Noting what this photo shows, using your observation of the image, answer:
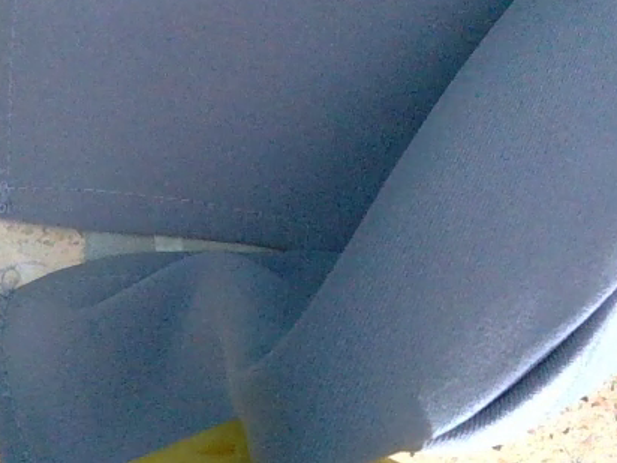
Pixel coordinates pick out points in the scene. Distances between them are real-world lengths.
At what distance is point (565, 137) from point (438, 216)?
0.026 m

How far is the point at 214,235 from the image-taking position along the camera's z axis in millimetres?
155

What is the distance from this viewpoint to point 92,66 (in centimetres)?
15.1

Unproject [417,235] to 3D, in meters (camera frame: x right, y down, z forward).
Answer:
(0.017, 0.001, 0.093)

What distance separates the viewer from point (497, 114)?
4.07 inches

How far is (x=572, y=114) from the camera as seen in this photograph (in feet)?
0.335

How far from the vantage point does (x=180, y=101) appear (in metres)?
0.154

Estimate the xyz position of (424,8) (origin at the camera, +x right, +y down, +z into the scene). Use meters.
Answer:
(0.031, -0.060, 0.161)

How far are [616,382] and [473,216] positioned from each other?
4.75 inches

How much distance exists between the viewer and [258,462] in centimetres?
7.4

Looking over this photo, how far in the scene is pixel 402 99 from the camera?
16.0 cm

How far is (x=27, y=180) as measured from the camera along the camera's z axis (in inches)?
5.88

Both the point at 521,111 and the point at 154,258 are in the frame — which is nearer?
the point at 521,111

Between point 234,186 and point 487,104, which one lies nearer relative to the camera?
point 487,104

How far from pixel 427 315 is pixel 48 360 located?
90mm

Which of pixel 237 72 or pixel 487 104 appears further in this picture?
pixel 237 72

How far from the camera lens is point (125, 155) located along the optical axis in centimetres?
15.3

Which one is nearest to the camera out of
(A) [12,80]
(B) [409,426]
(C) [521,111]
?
(B) [409,426]

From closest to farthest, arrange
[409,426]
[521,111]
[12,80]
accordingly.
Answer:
[409,426] < [521,111] < [12,80]

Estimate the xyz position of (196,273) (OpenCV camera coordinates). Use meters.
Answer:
(-0.027, 0.010, 0.138)

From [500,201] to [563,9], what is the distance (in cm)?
4.8

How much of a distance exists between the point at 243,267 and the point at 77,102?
63mm

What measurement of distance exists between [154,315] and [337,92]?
7.6 centimetres
